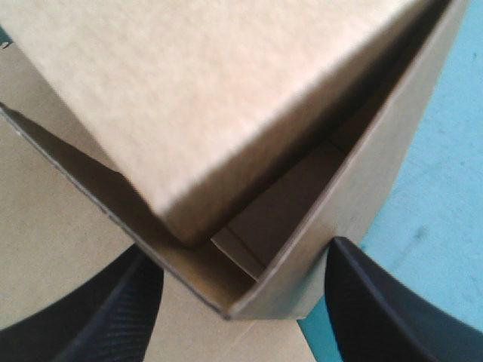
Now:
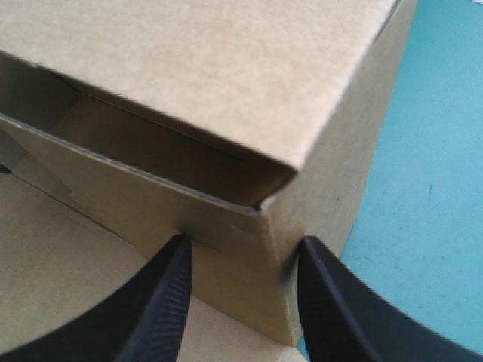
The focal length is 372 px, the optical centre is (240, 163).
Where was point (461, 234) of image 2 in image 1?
out of view
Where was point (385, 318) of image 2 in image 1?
on the gripper
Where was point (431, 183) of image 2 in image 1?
[479, 54]
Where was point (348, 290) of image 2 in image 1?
on the gripper
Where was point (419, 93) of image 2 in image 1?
out of view
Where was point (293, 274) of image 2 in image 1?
on the gripper
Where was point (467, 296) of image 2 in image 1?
out of view
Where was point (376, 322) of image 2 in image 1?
on the gripper
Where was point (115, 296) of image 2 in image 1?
on the gripper
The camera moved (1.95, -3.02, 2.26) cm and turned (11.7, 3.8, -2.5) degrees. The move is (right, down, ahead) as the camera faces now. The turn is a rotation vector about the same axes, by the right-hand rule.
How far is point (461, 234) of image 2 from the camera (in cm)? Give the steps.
Match in image 1: out of view, so can't triangulate
Depth by eye ≈ 26.4 cm
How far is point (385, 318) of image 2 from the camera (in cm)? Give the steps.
Match in image 1: it moves with the camera, so can't triangulate
Depth by eye ≈ 7.5 cm
